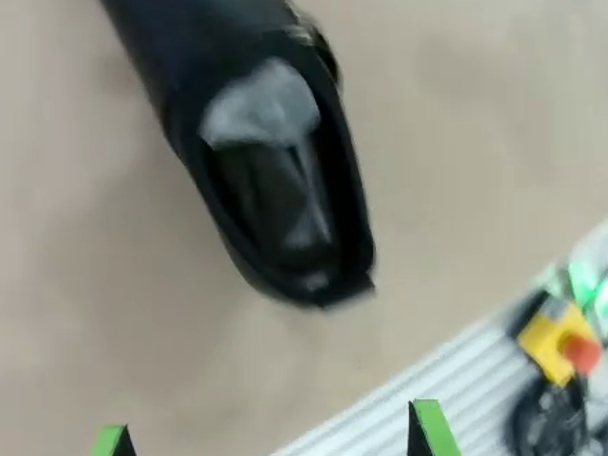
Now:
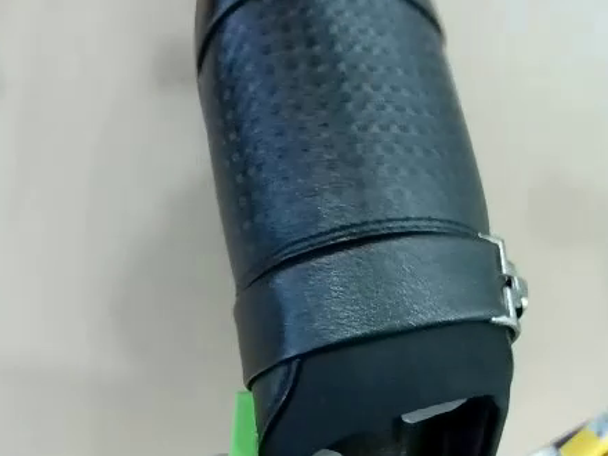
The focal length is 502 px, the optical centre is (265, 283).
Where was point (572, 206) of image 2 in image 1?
[453, 83]
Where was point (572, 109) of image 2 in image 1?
[435, 0]
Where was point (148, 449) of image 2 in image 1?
[109, 361]
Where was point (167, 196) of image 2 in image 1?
[90, 124]
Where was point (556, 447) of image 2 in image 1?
[511, 337]
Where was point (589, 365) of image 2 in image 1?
[508, 231]
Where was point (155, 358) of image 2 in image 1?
[100, 269]
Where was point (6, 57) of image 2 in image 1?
out of view
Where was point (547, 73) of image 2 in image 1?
out of view
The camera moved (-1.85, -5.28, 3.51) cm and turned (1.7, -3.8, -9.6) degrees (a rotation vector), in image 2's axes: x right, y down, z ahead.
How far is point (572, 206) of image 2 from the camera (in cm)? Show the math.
Match in image 1: (453, 83)
Lens distortion: too large to triangulate
Depth by eye ≈ 25.3 cm
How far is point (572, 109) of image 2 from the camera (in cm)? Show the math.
Match in image 1: (435, 0)
Lens distortion: too large to triangulate
Depth by eye ≈ 23.3 cm
